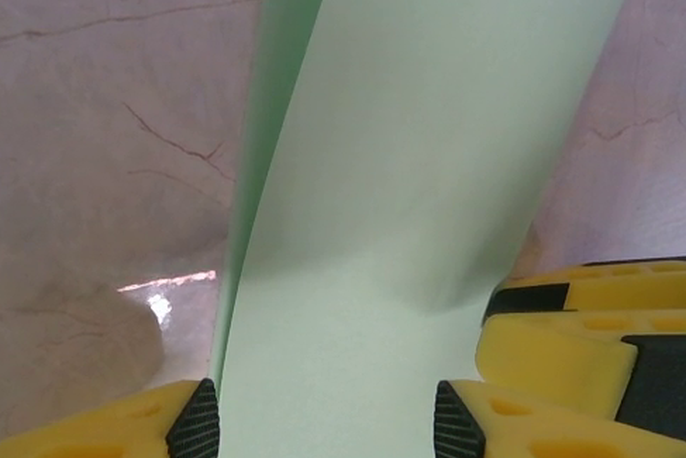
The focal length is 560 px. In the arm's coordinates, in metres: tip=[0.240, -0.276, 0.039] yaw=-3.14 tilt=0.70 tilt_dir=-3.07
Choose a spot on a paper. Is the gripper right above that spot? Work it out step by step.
Paper: pixel (440, 141)
Where the gripper would land: (249, 343)
Offset right in the image ≈ 0.051 m
Offset up in the image ≈ 0.031 m
Image right, in the arm's axes = (cos(yaw), sin(yaw)) = (cos(-3.14), sin(-3.14)) = (-1.000, -0.002)
Image up, in the arm's axes = (-sin(yaw), cos(yaw)) = (0.002, -1.000)
Move = offset right × image right + offset up × image up = 0.051 × (-1.000, -0.002) + 0.031 × (0.002, -1.000) = (-0.051, -0.031) m
Goal = tip + move = (0.240, -0.276) + (-0.051, -0.031) = (0.189, -0.307) m
Length of the move = √((-0.051)² + (-0.031)²) = 0.060 m
Lined up (within 0.02 m)? 0.060 ≥ 0.02, so no
